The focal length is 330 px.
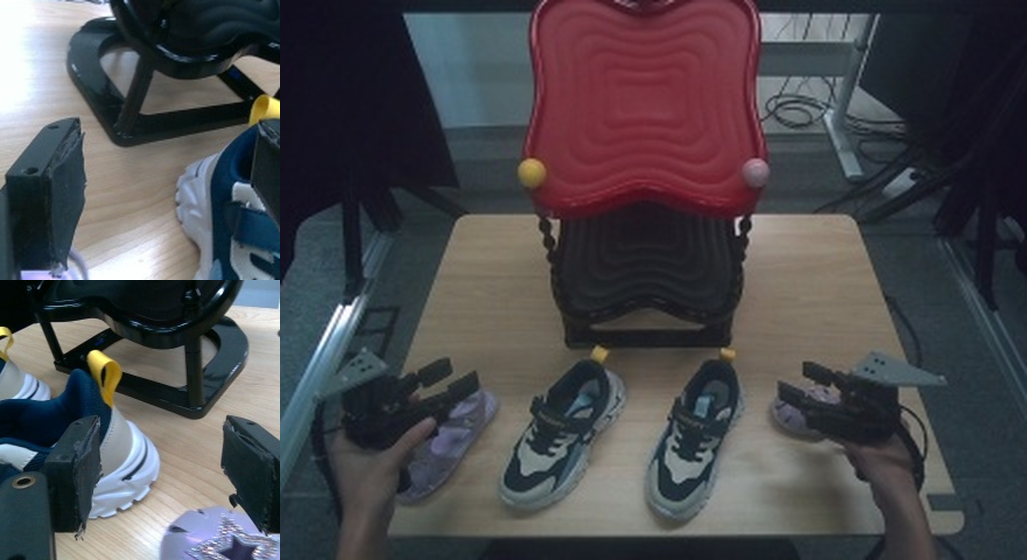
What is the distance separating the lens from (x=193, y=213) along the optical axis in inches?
10.19

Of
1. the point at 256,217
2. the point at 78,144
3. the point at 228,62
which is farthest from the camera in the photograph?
the point at 228,62

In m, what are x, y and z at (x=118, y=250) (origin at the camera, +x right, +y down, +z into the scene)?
(-0.015, 0.080, 0.238)

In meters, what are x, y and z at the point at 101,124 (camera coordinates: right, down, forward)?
(-0.038, -0.015, 0.331)

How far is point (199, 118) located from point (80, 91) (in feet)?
0.446

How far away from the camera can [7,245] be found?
0.060 m

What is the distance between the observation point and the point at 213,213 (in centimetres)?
21.8

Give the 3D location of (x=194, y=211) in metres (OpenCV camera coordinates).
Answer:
(0.043, 0.056, 0.257)

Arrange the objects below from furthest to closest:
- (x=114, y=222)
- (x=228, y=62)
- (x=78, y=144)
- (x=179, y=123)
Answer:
(x=179, y=123) > (x=228, y=62) > (x=114, y=222) > (x=78, y=144)

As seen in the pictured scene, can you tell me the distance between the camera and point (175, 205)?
28.6 centimetres

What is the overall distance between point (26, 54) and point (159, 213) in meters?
0.244

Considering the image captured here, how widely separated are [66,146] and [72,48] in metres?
0.333

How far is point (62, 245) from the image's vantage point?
8.4 centimetres

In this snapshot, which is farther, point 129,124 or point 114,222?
point 129,124

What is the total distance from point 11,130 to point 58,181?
0.757 feet

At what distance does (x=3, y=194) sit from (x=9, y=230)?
1.2 centimetres

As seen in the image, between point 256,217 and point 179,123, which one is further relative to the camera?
point 179,123

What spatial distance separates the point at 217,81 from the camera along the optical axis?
0.483 m

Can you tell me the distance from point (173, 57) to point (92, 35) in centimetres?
20.9

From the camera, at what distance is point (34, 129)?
0.987 feet

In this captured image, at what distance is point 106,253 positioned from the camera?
23.4 centimetres

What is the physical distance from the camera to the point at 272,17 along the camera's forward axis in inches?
14.61
